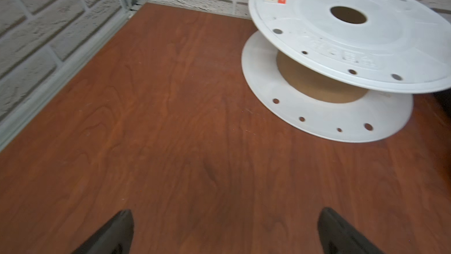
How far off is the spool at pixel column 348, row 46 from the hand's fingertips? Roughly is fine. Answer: 243 mm
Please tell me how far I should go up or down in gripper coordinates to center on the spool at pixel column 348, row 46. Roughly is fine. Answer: up by 40 mm
